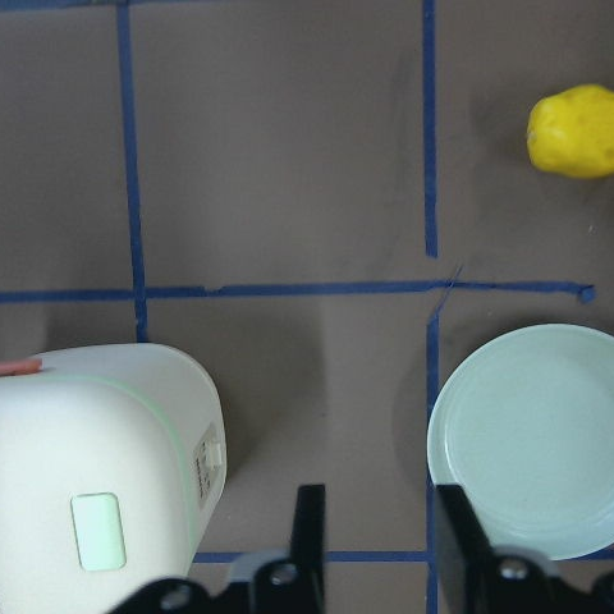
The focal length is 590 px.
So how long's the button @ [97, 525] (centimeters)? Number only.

4.4

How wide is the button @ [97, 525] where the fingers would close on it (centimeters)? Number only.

2.6

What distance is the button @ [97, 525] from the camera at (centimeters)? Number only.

32.5

